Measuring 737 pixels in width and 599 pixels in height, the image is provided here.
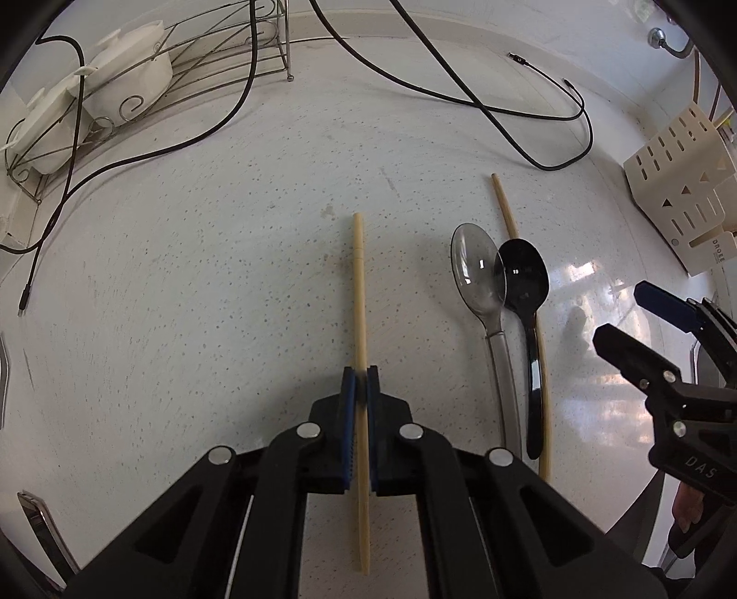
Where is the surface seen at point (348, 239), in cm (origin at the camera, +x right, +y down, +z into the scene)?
(-0.9, -3.7, 14.5)

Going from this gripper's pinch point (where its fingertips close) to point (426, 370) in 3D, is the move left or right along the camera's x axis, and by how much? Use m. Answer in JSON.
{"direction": "right", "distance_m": 0.030}

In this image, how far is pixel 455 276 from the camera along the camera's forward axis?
0.444ft

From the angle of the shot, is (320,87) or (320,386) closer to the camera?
(320,386)

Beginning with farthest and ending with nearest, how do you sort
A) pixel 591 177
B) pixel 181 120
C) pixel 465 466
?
1. pixel 591 177
2. pixel 181 120
3. pixel 465 466

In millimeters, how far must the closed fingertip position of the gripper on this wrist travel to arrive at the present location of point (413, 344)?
31

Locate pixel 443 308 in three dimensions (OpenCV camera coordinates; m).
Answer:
(0.041, -0.001, 0.143)

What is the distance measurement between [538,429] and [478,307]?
8.1cm

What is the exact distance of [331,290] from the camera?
5.45 inches

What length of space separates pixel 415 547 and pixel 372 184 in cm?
20.8

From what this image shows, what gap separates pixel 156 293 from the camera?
0.127 metres

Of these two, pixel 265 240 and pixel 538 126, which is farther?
pixel 538 126

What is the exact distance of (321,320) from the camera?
0.135 m

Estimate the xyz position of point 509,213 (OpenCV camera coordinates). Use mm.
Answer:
(94, -62, 158)

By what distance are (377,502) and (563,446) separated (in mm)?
121

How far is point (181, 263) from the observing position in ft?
0.434

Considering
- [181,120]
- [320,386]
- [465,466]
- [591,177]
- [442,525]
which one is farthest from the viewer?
[591,177]

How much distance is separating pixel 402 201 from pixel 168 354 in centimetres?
15.5

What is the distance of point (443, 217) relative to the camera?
15.5 cm

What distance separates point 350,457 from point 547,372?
13.1cm

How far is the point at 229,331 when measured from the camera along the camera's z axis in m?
0.128

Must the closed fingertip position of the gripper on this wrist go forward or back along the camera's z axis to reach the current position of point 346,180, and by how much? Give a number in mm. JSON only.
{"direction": "forward", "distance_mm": 24}

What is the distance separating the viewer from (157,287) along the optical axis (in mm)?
128

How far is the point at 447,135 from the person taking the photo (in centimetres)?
17.4

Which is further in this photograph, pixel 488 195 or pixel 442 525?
pixel 488 195

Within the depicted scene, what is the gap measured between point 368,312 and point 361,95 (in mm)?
174

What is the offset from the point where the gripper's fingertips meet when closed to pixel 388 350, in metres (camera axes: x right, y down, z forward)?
(0.012, -0.015, 0.004)
